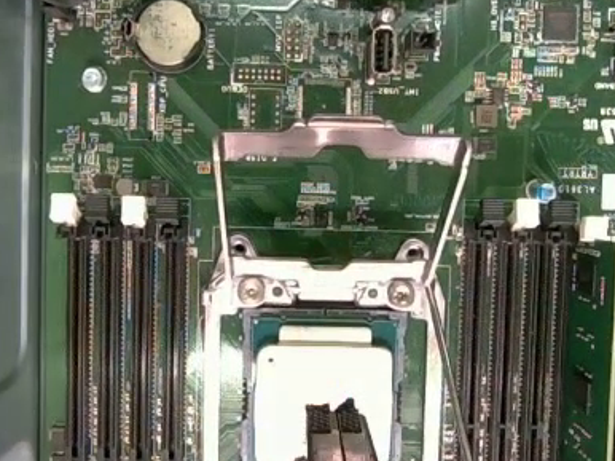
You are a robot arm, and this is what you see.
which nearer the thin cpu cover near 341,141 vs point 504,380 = The thin cpu cover near 341,141.
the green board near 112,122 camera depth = 19.7 cm.
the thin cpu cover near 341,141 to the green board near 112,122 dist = 8.7 cm.
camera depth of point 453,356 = 20.3 cm.
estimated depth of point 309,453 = 13.5 cm.
